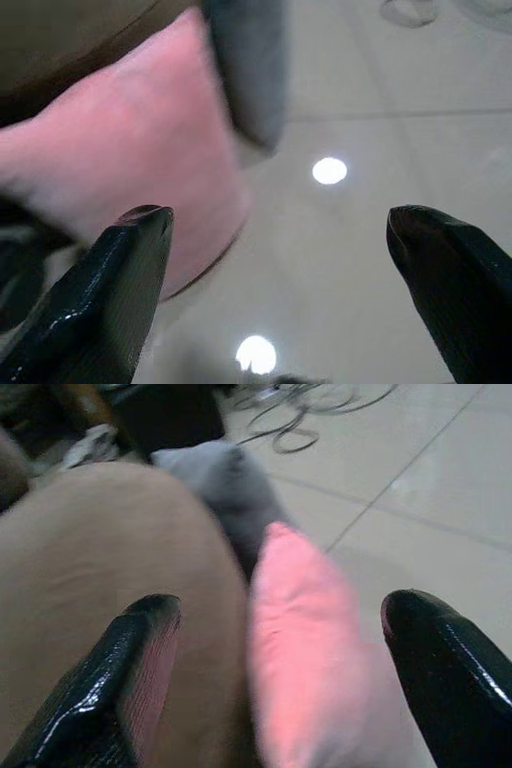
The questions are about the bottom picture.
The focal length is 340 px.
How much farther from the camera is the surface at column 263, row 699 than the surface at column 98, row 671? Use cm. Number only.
25.4
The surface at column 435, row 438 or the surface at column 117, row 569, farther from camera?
surface at column 435, row 438
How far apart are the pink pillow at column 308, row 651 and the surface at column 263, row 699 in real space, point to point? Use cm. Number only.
6.1
